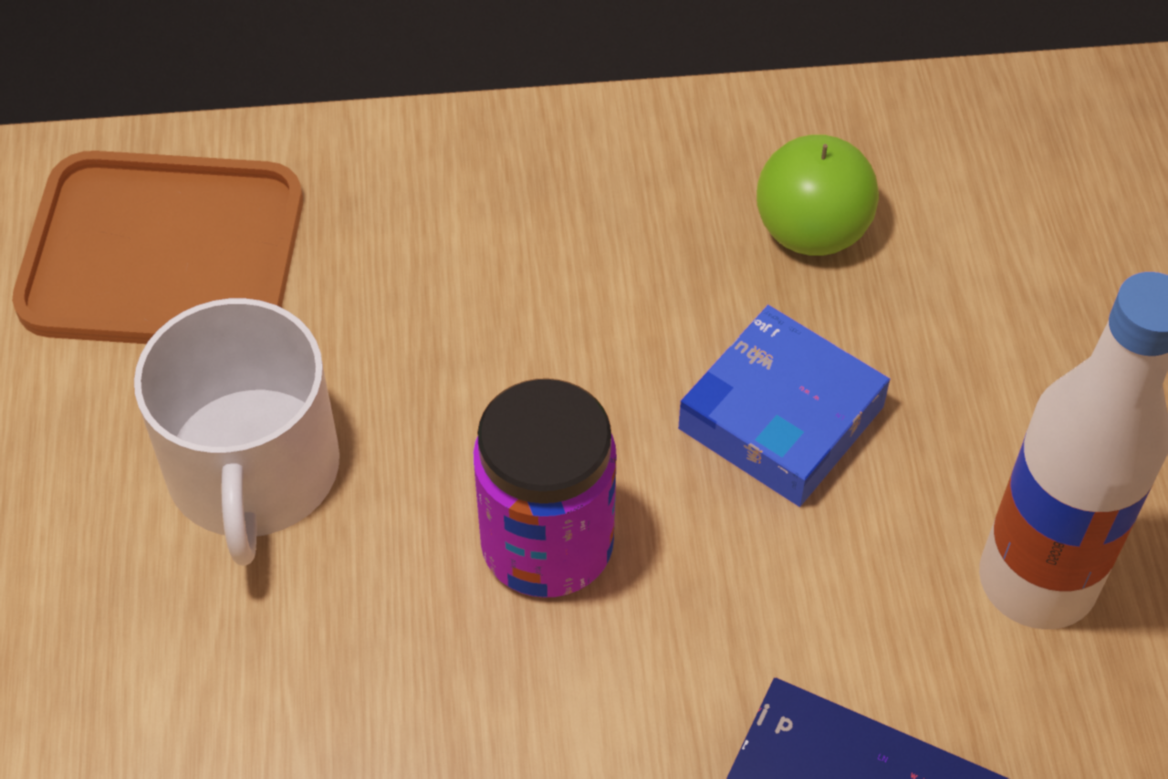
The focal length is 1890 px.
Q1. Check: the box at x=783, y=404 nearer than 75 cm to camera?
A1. No.

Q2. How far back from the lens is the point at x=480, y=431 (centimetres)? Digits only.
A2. 87.3

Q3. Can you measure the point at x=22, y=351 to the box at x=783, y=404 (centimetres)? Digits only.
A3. 41.1

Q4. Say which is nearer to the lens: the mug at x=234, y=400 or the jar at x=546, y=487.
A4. jar

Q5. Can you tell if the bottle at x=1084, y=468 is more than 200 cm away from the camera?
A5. No.

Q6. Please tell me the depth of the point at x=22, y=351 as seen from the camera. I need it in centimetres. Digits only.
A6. 102.5

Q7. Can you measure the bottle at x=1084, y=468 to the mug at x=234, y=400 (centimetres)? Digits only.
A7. 44.3

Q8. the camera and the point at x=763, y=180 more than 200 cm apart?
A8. No.

